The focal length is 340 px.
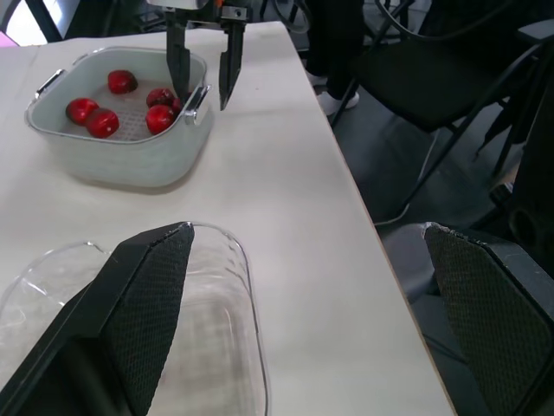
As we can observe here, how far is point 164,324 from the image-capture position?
7.8 cm

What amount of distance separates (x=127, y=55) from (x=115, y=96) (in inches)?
1.93

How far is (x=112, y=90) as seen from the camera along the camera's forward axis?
387 mm

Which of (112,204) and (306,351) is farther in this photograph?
(112,204)

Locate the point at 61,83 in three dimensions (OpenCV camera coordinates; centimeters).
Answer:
(-21.9, -12.3, 34.0)

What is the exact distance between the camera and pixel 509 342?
2.58 inches

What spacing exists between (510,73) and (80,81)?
1020 mm

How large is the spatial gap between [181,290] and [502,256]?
0.077 metres

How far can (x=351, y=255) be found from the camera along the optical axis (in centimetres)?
30.5

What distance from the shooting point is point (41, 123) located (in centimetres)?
31.3

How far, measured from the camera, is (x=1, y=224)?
0.320 metres

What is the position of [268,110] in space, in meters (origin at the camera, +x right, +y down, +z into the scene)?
(-0.011, -0.120, 0.432)

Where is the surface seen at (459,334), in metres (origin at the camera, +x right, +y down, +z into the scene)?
(0.045, 0.032, 0.083)

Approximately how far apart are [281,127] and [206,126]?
0.091 m

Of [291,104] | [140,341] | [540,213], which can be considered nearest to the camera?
[140,341]

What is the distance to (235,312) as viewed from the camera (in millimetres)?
271

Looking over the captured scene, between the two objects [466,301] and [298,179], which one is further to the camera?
[298,179]

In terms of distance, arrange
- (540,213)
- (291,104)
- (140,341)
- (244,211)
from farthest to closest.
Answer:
(291,104) > (244,211) > (540,213) > (140,341)

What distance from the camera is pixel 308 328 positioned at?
0.861 ft

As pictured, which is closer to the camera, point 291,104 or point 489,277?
point 489,277

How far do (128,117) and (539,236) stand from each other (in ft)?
1.322

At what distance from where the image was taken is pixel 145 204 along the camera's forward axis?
0.337 m

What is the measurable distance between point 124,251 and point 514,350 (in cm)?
8.1
